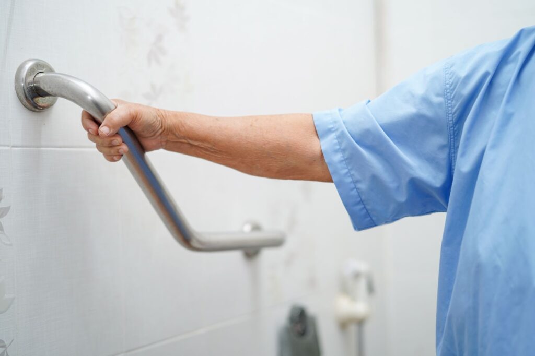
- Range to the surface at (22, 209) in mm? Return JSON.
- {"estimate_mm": 961}
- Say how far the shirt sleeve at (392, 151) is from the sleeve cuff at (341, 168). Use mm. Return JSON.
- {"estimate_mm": 72}
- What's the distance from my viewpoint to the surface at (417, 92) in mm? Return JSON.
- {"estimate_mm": 993}
